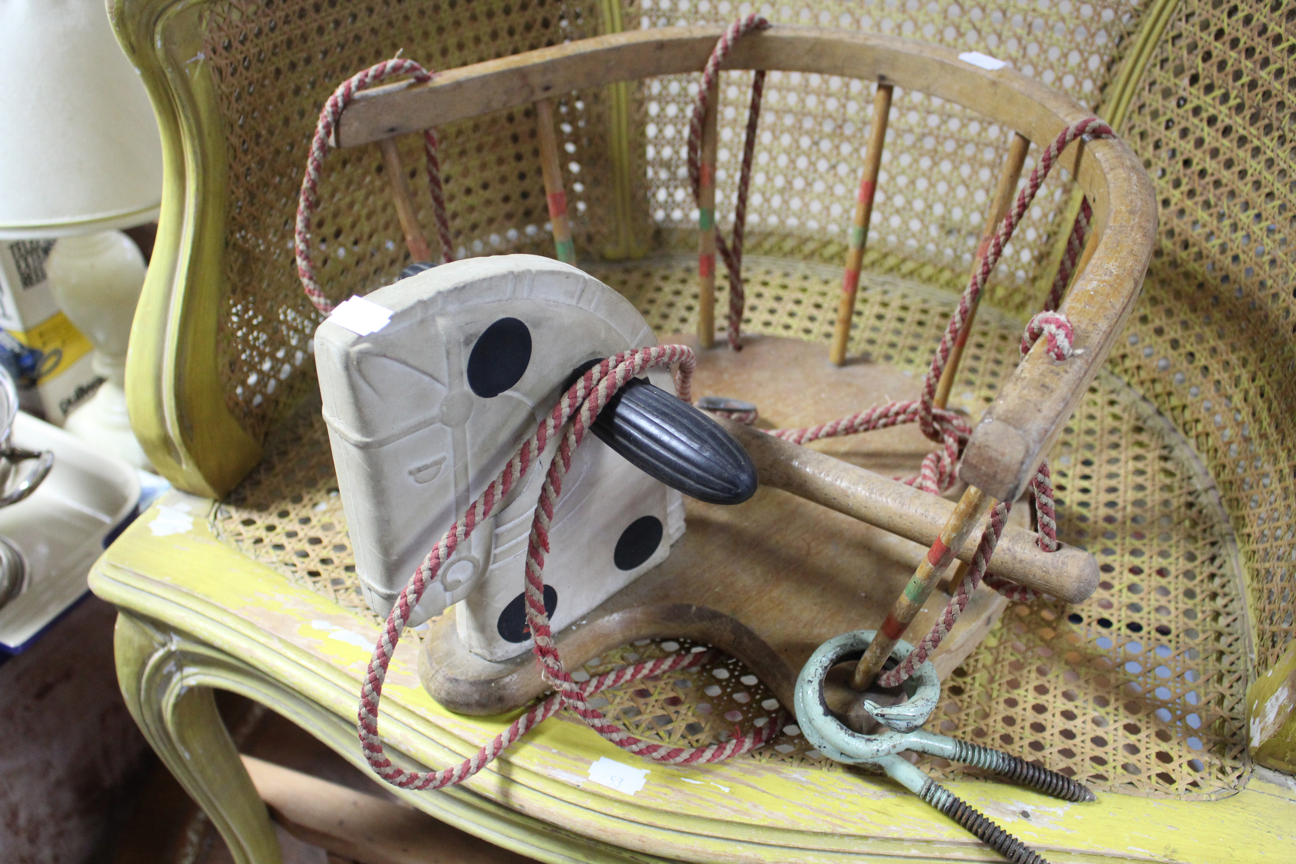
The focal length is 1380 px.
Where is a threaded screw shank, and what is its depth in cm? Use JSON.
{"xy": [1023, 772], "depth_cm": 52.7}
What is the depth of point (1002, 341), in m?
0.76
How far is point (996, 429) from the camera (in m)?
0.42
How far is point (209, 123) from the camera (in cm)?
59.5
